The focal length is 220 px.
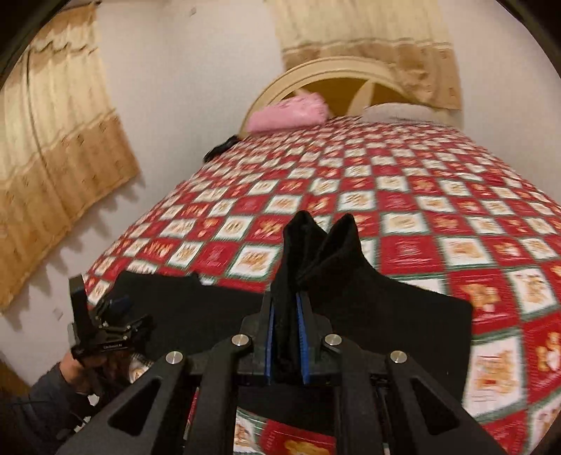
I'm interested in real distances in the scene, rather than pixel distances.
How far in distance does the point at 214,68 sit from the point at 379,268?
88.87 inches

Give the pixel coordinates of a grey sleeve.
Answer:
(39, 406)

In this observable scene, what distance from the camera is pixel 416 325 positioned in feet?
0.554

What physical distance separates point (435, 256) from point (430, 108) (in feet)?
5.301

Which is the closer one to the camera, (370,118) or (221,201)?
(221,201)

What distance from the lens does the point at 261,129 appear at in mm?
1391

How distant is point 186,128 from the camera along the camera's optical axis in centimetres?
180.4

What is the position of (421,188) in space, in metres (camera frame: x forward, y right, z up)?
(0.437, 0.340, 0.130)

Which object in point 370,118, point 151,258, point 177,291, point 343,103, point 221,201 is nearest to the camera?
point 177,291

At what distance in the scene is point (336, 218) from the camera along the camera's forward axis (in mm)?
417

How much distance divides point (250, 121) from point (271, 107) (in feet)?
0.601

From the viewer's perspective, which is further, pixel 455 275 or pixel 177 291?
pixel 177 291

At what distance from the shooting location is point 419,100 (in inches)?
44.70

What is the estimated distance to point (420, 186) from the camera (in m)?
0.445

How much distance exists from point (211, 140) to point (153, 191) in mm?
869

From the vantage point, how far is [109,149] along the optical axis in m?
1.053

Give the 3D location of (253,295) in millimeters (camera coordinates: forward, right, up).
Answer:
(288, -40, -75)

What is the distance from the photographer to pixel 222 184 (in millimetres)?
761
